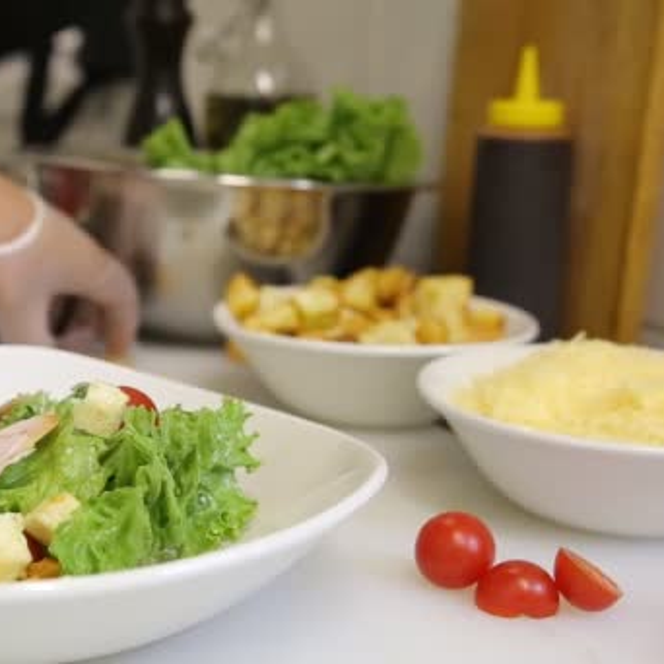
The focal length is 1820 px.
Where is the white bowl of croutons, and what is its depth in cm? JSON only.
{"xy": [362, 338], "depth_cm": 93.9}
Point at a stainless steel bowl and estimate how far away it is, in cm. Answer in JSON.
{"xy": [220, 230], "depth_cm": 108.4}
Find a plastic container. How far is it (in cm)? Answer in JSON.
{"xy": [523, 200], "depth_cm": 102.4}
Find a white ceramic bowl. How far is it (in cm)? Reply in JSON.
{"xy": [354, 371], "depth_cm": 91.3}
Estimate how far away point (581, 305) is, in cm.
106.2
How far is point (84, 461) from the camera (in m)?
0.737
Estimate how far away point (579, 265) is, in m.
1.063
